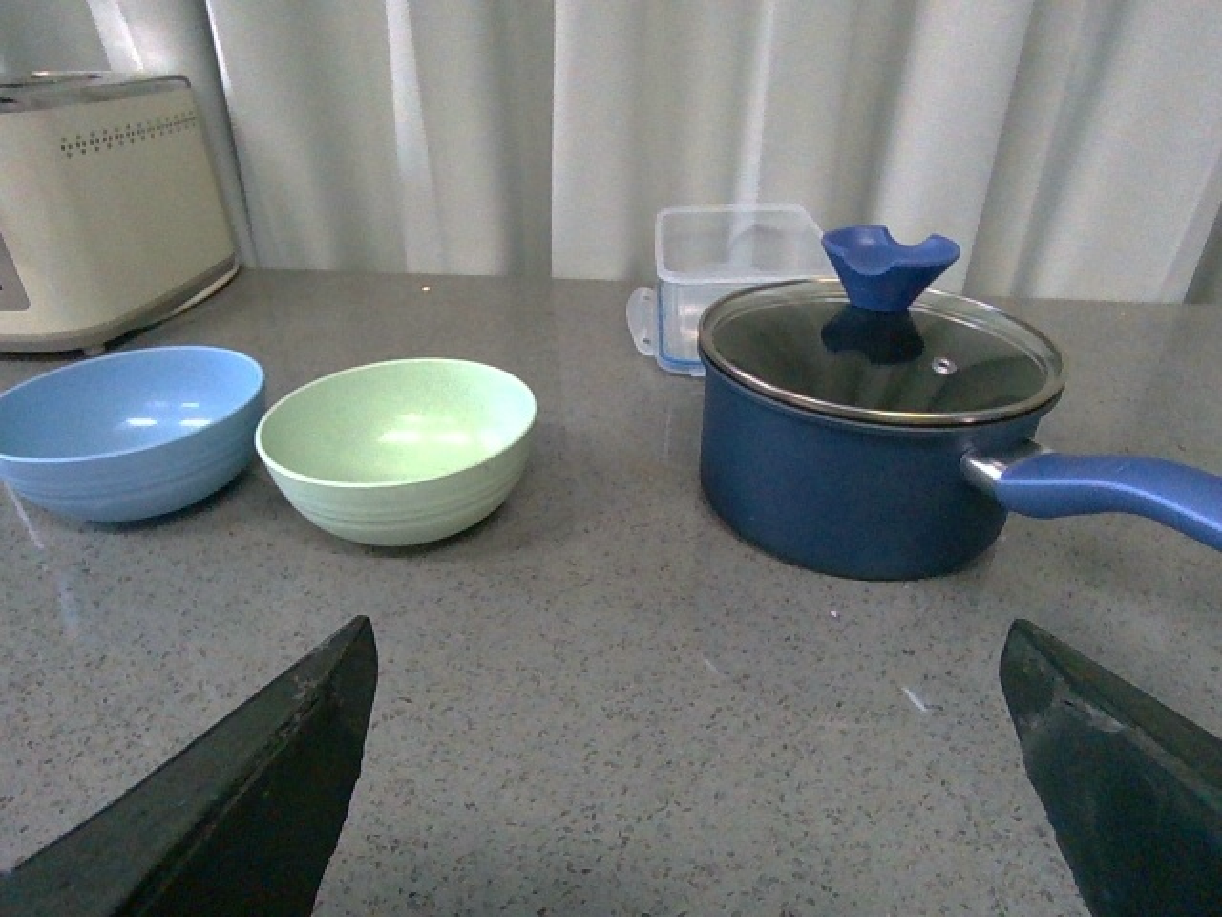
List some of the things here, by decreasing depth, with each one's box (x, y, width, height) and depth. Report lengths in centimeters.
clear plastic container: [628, 204, 206, 172]; 69.7 cm
white curtain: [0, 0, 1222, 302]; 63.8 cm
beige toaster: [0, 73, 239, 279]; 55.8 cm
blue bowl: [0, 346, 265, 176]; 44.1 cm
light green bowl: [256, 359, 281, 187]; 41.7 cm
blue pot with lid: [699, 225, 523, 356]; 29.0 cm

